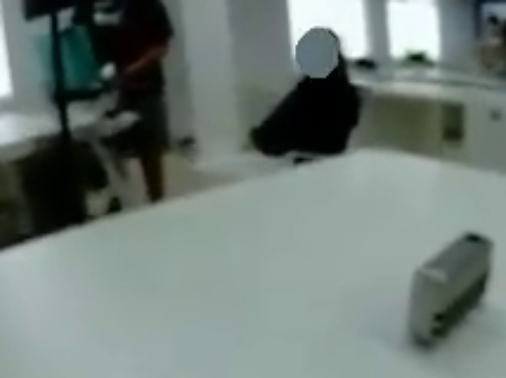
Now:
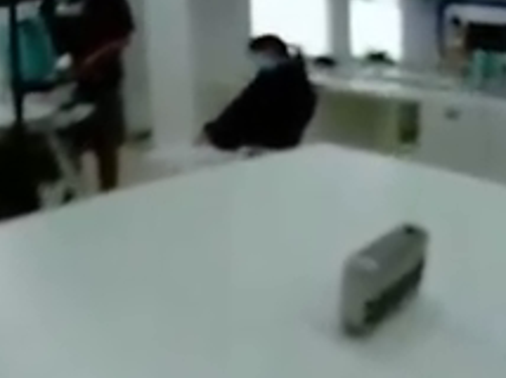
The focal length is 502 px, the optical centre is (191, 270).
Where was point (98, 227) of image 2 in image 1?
[150, 238]
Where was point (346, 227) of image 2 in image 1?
[405, 235]
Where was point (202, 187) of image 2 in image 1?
[256, 197]
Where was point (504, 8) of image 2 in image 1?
out of view
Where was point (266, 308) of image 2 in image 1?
[332, 320]
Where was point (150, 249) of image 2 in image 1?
[209, 260]
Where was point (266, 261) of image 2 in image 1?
[328, 271]
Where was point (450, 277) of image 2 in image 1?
out of view
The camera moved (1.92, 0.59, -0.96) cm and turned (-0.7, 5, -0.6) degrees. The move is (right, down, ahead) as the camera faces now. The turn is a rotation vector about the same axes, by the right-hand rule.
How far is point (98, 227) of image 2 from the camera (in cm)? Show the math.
Same point in image 1: (150, 238)
Lens distortion: small
Corrected for the turn = (150, 238) rotated by (0.7, -5, 0.6) degrees = (106, 231)
Shift in x = 106 - 98 = 8 px, too small to triangulate
Estimated depth ≈ 67.7 cm
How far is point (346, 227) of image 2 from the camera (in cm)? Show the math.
Same point in image 1: (405, 235)
Lens distortion: too large to triangulate
Estimated depth ≈ 63.9 cm
